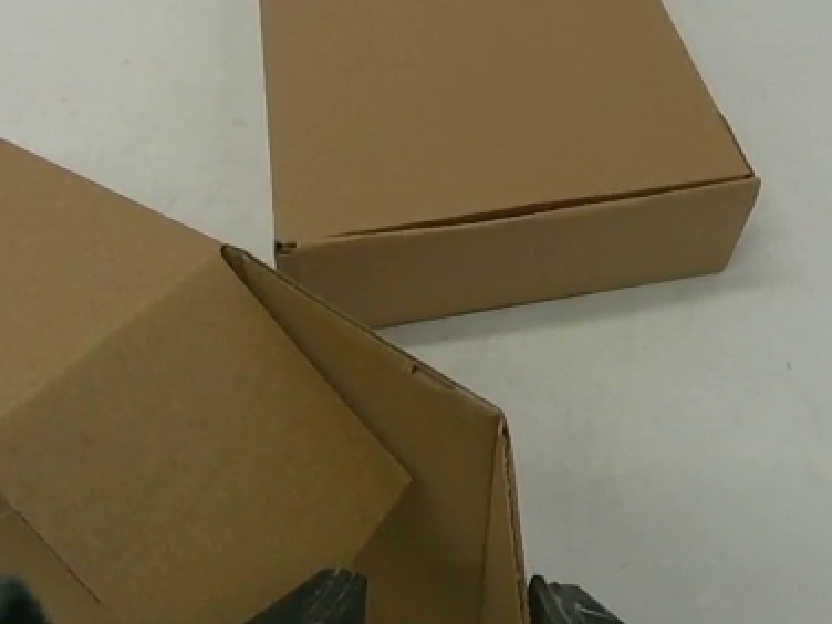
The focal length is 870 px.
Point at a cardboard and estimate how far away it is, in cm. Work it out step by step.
Position in the image: (498, 131)
Edge pixels: (269, 111), (682, 45)
Span in the image = sqrt((682 - 269)^2 + (111 - 45)^2) = 418 px
Actual span ≈ 14.8 cm
Depth = focal length * actual span / span in the image = 870 * 14.8 / 418 = 30.8 cm
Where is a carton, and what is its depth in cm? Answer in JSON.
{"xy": [7, 372], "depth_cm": 11.7}
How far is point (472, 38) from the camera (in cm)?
31.9
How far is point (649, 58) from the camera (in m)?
0.310
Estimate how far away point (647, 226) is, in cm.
29.3
